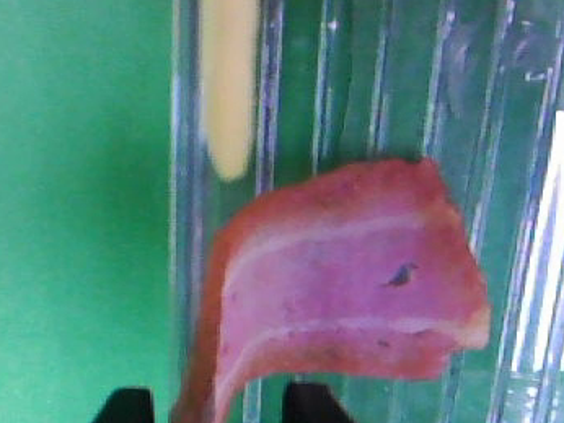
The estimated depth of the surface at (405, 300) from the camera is 0.172 metres.
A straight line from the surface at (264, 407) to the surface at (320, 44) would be 0.081 metres long.
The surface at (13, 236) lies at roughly 0.162 metres from the camera.
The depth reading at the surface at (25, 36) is 0.150 metres.
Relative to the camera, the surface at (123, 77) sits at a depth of 0.155 metres.
